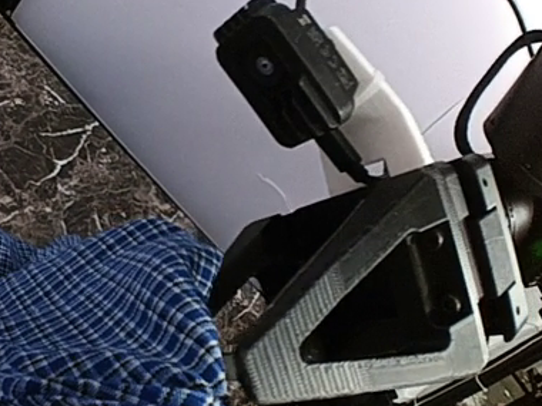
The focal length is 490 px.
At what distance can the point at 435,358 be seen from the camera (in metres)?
0.133

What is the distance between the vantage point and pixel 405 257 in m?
0.142

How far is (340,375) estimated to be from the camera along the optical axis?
4.75 inches

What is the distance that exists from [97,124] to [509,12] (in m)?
0.581

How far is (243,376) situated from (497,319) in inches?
3.71

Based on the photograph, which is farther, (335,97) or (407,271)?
(335,97)

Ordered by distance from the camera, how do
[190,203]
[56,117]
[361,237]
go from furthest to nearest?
[190,203]
[56,117]
[361,237]

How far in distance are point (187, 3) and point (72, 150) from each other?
10.15 inches

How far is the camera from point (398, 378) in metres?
0.128

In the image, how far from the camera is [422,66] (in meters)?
0.594

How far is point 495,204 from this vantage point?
15.5 cm

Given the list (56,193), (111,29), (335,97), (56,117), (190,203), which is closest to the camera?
(335,97)

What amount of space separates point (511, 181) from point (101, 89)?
64.8 centimetres

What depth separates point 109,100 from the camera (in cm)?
71.5

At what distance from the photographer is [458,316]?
0.456ft

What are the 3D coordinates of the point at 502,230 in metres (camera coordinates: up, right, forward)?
(-0.010, 0.079, 0.155)

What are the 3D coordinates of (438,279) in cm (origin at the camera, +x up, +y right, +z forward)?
(-2.4, 5.2, 14.4)

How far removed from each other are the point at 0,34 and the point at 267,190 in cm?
45.5

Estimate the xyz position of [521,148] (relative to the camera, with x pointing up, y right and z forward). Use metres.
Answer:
(0.022, 0.110, 0.195)

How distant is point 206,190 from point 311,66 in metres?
0.580

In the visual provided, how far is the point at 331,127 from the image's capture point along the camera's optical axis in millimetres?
178

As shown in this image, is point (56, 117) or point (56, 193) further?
point (56, 117)

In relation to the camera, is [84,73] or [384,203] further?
[84,73]
